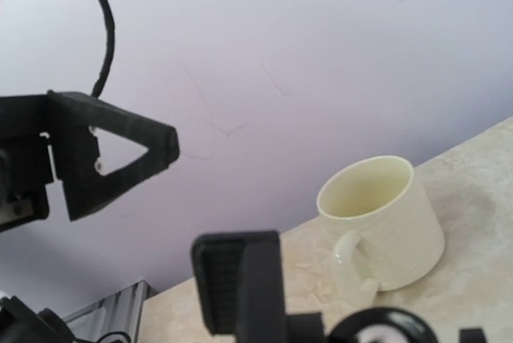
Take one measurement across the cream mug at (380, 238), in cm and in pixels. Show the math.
Physical span ≈ 12.2 cm
Opposite edges: (349, 166), (401, 287)
Span in the image = √((401 − 349)² + (287 − 166)²) = 132 px
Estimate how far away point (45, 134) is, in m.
0.24
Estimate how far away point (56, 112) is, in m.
0.23
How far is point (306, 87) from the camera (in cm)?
53.2
